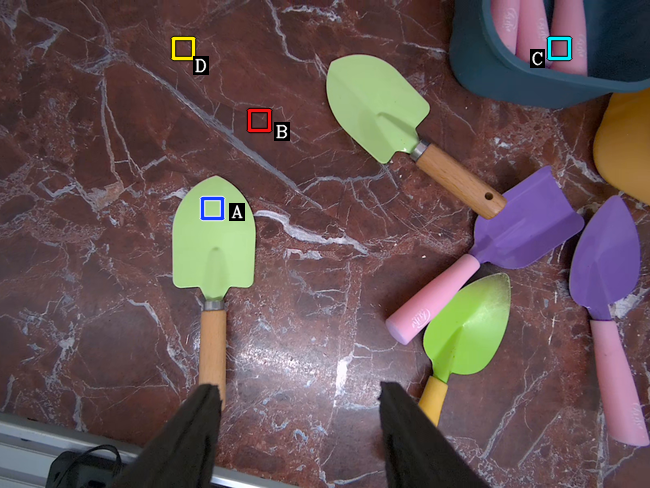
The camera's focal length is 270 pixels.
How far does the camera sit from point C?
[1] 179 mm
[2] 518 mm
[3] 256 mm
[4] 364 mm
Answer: [3] 256 mm
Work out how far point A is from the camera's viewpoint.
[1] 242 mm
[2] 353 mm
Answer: [1] 242 mm
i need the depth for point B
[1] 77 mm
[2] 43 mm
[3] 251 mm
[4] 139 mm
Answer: [3] 251 mm
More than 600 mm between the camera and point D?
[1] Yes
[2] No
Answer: [2] No
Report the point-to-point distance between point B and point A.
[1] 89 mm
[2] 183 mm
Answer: [1] 89 mm
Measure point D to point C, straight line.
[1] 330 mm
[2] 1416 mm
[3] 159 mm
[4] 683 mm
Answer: [1] 330 mm
